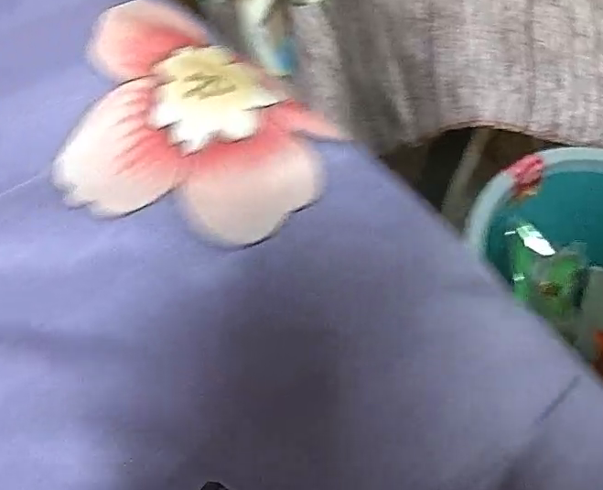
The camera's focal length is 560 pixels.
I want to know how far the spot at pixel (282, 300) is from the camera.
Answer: About 21.3 centimetres from the camera.
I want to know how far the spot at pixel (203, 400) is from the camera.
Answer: About 19.2 centimetres from the camera.
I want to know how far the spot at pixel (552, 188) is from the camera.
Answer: About 36.2 centimetres from the camera.
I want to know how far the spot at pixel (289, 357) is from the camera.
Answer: About 19.9 centimetres from the camera.
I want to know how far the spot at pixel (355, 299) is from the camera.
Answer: About 21.0 centimetres from the camera.
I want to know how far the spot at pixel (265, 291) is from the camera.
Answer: About 21.5 centimetres from the camera.
